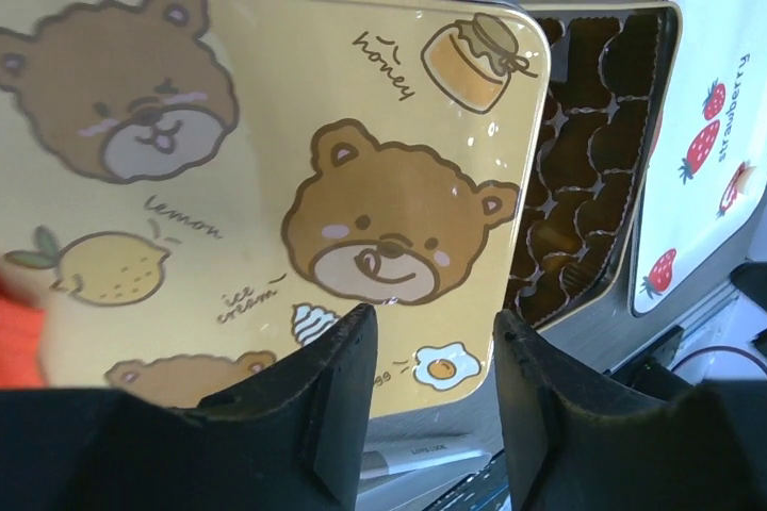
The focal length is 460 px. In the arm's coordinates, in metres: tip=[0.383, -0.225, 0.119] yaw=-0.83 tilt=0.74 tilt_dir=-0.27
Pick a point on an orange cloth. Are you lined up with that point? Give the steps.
Orange cloth: at (16, 319)
Spot straight below the gripper: (368, 263)
Error right in the picture ≈ -0.107 m
Error up in the picture ≈ 0.004 m
Picture right, in the arm's axes = (cos(yaw), sin(yaw)) = (cos(-0.83), sin(-0.83)) = (0.675, -0.738)
Picture up, in the arm's axes = (-sin(yaw), cos(yaw)) = (0.738, 0.675)
Move = error right * picture right + error up * picture up = -0.107 * (0.675, -0.738) + 0.004 * (0.738, 0.675) = (-0.069, 0.082) m
Goal = tip + move = (0.383, -0.225) + (-0.069, 0.082) = (0.314, -0.143) m
Length of the move = sqrt((-0.069)^2 + 0.082^2) = 0.107 m
Lined up (within 0.02 m)? 0.107 >= 0.02, so no
